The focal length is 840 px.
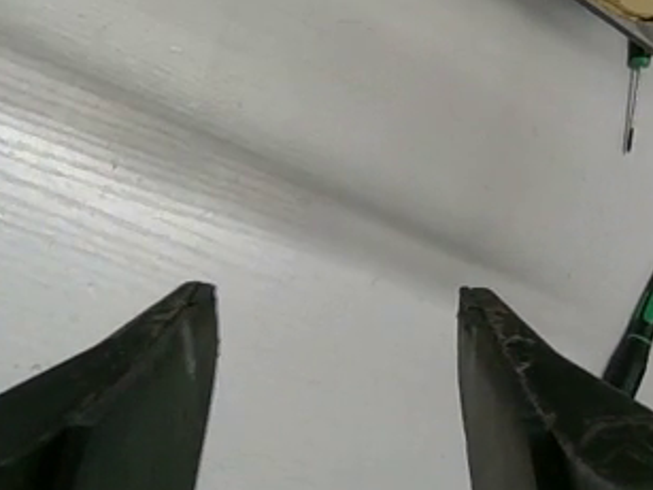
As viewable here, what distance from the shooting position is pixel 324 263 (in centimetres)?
36.0

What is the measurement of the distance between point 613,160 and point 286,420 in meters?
0.23

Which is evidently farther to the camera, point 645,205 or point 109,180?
point 645,205

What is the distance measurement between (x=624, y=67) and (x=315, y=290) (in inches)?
8.89

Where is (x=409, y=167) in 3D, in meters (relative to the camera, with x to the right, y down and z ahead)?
(0.038, -0.036, 0.381)

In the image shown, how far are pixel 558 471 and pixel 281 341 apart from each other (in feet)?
0.92

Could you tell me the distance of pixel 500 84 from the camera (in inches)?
16.10

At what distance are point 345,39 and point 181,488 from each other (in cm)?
27.5

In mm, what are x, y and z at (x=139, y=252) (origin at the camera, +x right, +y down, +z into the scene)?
(-71, 3, 323)

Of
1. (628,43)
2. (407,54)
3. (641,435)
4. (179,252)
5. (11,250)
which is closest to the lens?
(641,435)

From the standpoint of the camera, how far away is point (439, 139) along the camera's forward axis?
0.39 m

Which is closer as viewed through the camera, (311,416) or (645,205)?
(311,416)

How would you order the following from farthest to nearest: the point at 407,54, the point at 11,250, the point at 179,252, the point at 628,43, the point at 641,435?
the point at 628,43 > the point at 407,54 > the point at 179,252 > the point at 11,250 > the point at 641,435

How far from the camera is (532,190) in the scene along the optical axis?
0.41 meters

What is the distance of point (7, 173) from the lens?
0.30 metres

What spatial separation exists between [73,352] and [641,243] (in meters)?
0.30

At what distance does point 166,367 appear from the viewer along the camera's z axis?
116mm

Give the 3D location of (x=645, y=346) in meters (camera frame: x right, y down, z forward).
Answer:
(0.168, 0.053, 0.433)

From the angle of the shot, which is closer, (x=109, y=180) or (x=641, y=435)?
(x=641, y=435)

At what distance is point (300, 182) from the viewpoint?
35.5 centimetres

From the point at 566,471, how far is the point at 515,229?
1.145ft

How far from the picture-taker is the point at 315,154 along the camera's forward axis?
0.36 metres

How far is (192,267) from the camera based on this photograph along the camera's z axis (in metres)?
0.33
